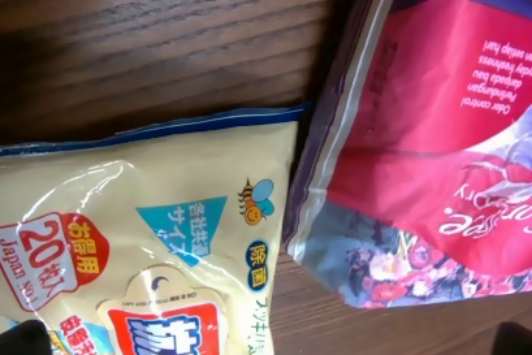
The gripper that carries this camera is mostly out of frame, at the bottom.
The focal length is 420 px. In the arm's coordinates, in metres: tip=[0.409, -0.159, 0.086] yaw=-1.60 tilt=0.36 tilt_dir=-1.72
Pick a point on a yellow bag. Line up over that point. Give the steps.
Yellow bag: at (146, 301)
Where the gripper would land: (197, 211)
Offset right in the image ≈ -0.022 m
Offset up in the image ≈ -0.033 m
Image right, in the arm's axes = (cos(yaw), sin(yaw)) = (cos(-1.60), sin(-1.60)) = (-0.029, -1.000)
Image up, in the arm's axes = (-sin(yaw), cos(yaw)) = (1.000, -0.029)
Move = offset right × image right + offset up × image up = -0.022 × (-0.029, -1.000) + (-0.033) × (1.000, -0.029) = (-0.032, 0.023) m
Goal = tip + move = (0.409, -0.159) + (-0.032, 0.023) = (0.377, -0.136) m
Length of the move = √((-0.032)² + 0.023²) = 0.039 m
Lined up to begin with (within 0.02 m)? 0.039 ≥ 0.02, so no
